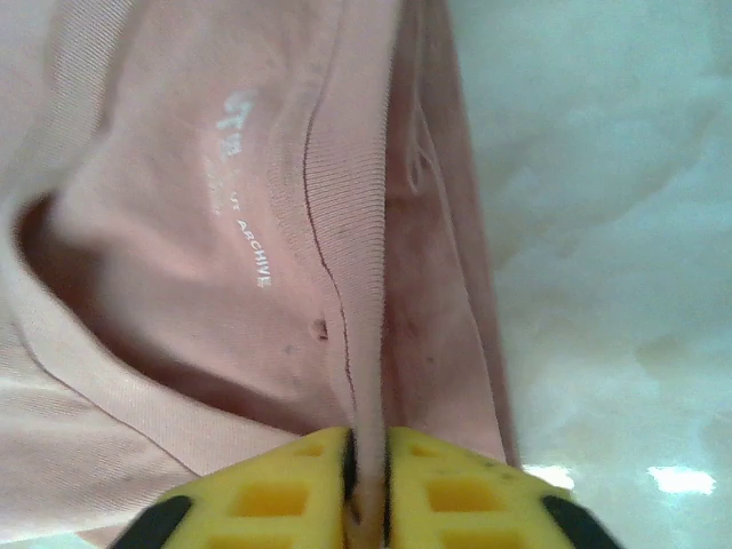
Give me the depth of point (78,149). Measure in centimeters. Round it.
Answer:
15 centimeters.
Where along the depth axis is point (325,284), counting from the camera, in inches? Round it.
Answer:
5 inches.
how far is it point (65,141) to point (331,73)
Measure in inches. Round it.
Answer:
4 inches.
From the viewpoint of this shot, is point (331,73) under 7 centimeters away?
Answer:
No.
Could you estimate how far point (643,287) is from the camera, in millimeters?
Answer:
116 millimeters.
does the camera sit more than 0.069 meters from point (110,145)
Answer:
Yes.
